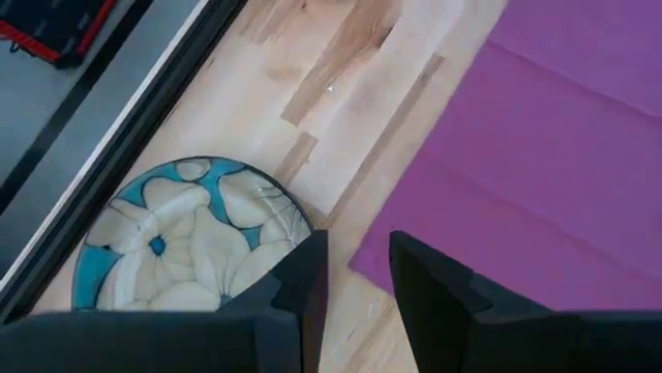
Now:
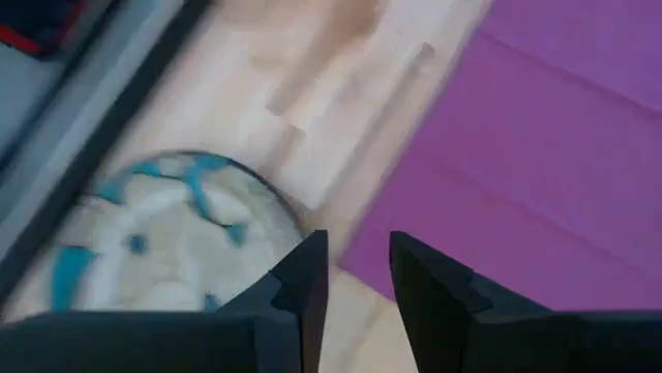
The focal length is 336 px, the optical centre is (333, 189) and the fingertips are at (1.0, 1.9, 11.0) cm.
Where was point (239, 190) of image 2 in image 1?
[255, 194]
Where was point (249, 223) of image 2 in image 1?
[264, 226]
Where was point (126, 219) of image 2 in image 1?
[147, 221]
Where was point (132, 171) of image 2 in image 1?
[153, 175]
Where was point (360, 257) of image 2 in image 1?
[370, 258]
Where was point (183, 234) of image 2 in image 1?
[202, 236]
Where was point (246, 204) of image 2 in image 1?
[261, 208]
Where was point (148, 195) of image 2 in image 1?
[168, 198]
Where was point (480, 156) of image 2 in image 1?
[487, 163]
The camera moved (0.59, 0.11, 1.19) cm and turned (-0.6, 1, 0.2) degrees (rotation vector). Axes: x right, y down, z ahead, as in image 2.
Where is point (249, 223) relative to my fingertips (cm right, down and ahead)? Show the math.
Match in image 1: (264, 226)
Lens distortion: small
With the camera's turn undone = (264, 226) rotated by (0.6, -1, -0.2) degrees = (258, 223)
Parallax in x = 258 - 249 = 9 px, too small to triangulate
Depth ≈ 28.2 cm
Right of the camera = (x - centre x) · depth / focal length = (249 - 333) · 28.2 / 336 = -7.0 cm
Down from the camera = (y - centre y) · depth / focal length = (223 - 189) · 28.2 / 336 = 2.9 cm
From the fingertips = (right, down, depth) - fingertips = (-7.0, 2.9, 28.2) - (1.0, 1.9, 11.0) = (-8.0, 1.0, 17.2) cm
Between the fingers? no
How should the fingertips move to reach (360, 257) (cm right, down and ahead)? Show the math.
Match in image 1: (370, 258)
Lens distortion: small
With the camera's turn undone = (370, 258) rotated by (0.6, -1, -0.2) degrees = (364, 254)
Parallax in x = 364 - 360 = 4 px, too small to triangulate
Depth ≈ 27.5 cm
Right of the camera = (x - centre x) · depth / focal length = (360 - 333) · 27.5 / 336 = 2.2 cm
Down from the camera = (y - centre y) · depth / focal length = (257 - 189) · 27.5 / 336 = 5.6 cm
From the fingertips = (right, down, depth) - fingertips = (2.2, 5.6, 27.5) - (1.0, 1.9, 11.0) = (1.2, 3.7, 16.5) cm
Between the fingers? no
